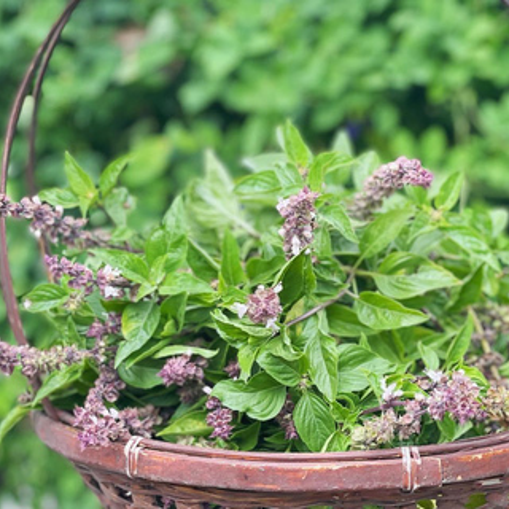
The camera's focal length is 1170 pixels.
[request] Checking: how far is the woven basket rim at pixel (342, 465) from the white twine on basket at pixel (411, 468)? Report lengths in cm. A rough figure will do.
[reply] I get 3 cm.
[request] Give me the range from the camera to the small green leaflet at pixel (414, 282). Report lengths in cm. A rough figure will do.
[reply] That's 64 cm.
[request] Less than 40 cm from the camera: is that where the white twine on basket at pixel (411, 468) is? True or false?
[reply] false
[request] depth of the bundle of herbs
Report lengths in cm. A rough figure will do.
[reply] The bundle of herbs sits about 62 cm away.
